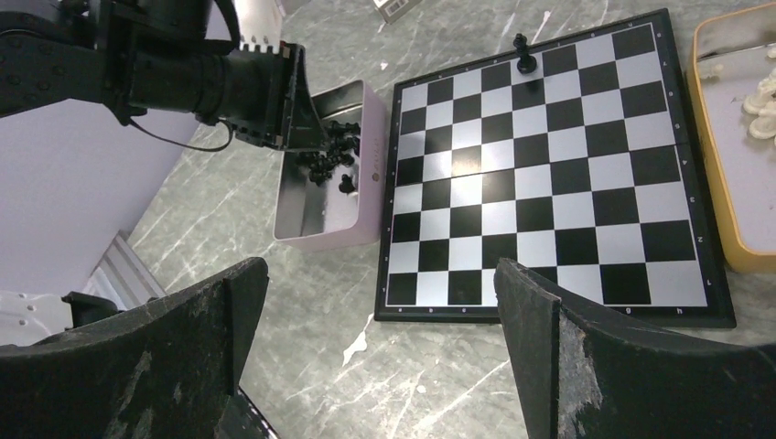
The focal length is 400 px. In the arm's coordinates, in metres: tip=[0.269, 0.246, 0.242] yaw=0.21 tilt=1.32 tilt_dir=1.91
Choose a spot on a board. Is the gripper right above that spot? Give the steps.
Board: pixel (545, 177)
Going straight down, the gripper lands at: (512, 337)
Offset right in the picture ≈ 0.048 m
Offset up in the picture ≈ 0.135 m
Picture right, in the arm's axes = (cos(yaw), sin(yaw)) = (cos(0.21), sin(0.21)) = (0.978, 0.208)
Picture up, in the arm's axes = (-sin(yaw), cos(yaw)) = (-0.208, 0.978)
Move = offset right × picture right + offset up × picture up = 0.048 × (0.978, 0.208) + 0.135 × (-0.208, 0.978) = (0.019, 0.142) m
Target = tip + move = (0.269, 0.246) + (0.019, 0.142) = (0.288, 0.388) m
Length of the move = √(0.019² + 0.142²) = 0.143 m
Lined up (within 0.02 m)? 0.143 ≥ 0.02, so no
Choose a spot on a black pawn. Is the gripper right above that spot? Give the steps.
Black pawn: pixel (526, 61)
Going straight down, the gripper lands at: (512, 337)
Offset right in the picture ≈ 0.051 m
Offset up in the picture ≈ 0.261 m
Picture right, in the arm's axes = (cos(yaw), sin(yaw)) = (cos(0.21), sin(0.21)) = (0.978, 0.208)
Picture up, in the arm's axes = (-sin(yaw), cos(yaw)) = (-0.208, 0.978)
Move = offset right × picture right + offset up × picture up = 0.051 × (0.978, 0.208) + 0.261 × (-0.208, 0.978) = (-0.004, 0.266) m
Target = tip + move = (0.269, 0.246) + (-0.004, 0.266) = (0.265, 0.512) m
Length of the move = √((-0.004)² + 0.266²) = 0.266 m
Lined up (within 0.02 m)? 0.266 ≥ 0.02, so no
